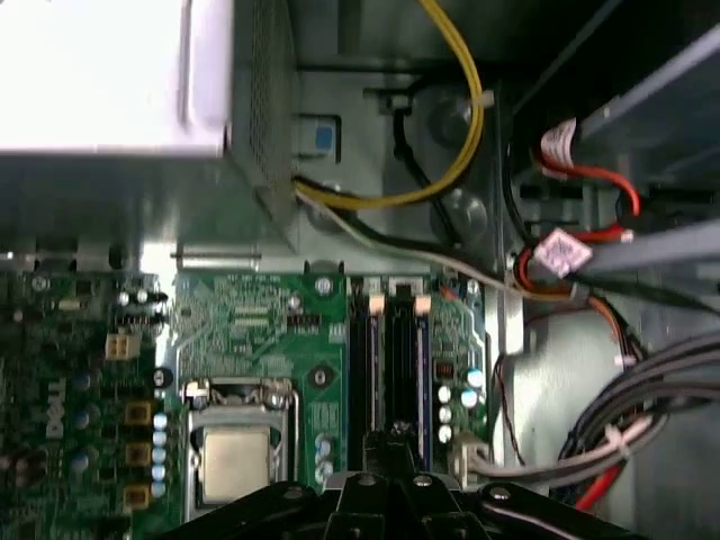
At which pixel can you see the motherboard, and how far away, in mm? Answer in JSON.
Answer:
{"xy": [260, 316], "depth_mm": 213}

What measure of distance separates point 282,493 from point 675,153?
0.197 metres

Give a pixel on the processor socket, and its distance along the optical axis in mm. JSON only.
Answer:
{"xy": [236, 449], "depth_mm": 202}

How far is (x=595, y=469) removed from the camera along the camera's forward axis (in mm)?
162

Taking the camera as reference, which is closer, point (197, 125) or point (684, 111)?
point (197, 125)

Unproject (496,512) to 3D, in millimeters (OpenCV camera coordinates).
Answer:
(31, 54, 100)

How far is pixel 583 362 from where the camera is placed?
0.782ft

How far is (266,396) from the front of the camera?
208 millimetres

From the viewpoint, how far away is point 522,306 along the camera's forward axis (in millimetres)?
226

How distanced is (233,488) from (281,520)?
122 mm

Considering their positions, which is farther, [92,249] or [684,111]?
[92,249]

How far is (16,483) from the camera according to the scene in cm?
19.9

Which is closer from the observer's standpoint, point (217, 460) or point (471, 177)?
point (217, 460)

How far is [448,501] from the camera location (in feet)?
0.314

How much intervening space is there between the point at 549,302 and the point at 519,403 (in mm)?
56

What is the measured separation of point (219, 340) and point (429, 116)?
157mm

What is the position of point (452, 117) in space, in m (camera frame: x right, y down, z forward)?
(0.051, -0.085, 0.238)

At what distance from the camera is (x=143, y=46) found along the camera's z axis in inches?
2.95

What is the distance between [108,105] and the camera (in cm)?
7.4
